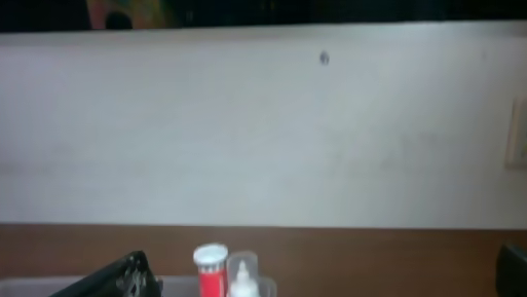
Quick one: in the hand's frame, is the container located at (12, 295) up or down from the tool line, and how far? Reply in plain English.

It's 23.2 cm down.

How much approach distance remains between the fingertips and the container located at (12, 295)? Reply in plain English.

About 19.2 cm, forward only.

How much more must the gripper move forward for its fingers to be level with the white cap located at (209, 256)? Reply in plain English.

It's 19.2 cm.

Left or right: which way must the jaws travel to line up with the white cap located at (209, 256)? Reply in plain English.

Left!

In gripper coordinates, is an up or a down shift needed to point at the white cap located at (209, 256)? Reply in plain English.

It's down.

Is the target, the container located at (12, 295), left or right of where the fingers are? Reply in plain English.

Left.

